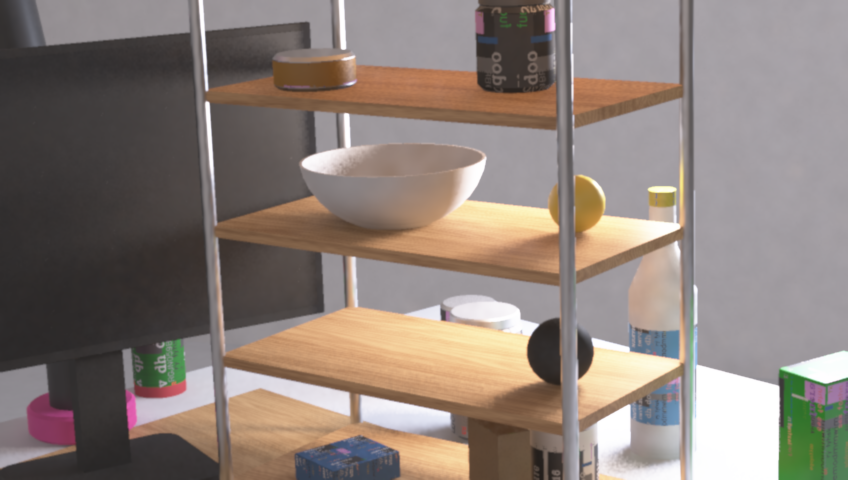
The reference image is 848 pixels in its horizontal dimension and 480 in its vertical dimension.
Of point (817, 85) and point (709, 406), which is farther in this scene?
point (817, 85)

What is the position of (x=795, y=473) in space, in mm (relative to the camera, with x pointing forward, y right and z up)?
(1693, 370, -232)

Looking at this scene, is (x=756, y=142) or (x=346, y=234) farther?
(x=756, y=142)

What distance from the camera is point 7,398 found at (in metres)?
5.194

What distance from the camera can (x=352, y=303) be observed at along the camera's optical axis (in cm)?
198.9

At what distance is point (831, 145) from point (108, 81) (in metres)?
3.430

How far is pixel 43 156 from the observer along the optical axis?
70.80 inches

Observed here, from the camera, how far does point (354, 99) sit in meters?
1.653

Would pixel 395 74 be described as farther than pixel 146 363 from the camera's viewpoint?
No

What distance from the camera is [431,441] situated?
1951 millimetres

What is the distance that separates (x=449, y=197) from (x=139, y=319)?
1.338 ft

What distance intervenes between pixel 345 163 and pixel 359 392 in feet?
0.880

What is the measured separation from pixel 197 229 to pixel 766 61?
3.285 meters

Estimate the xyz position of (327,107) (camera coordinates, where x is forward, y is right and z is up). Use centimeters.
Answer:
(165.9, -9.4, 12.9)

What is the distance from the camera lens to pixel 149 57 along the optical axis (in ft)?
6.033

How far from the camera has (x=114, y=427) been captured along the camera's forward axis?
6.253 feet

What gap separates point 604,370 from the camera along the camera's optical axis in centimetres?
171.9
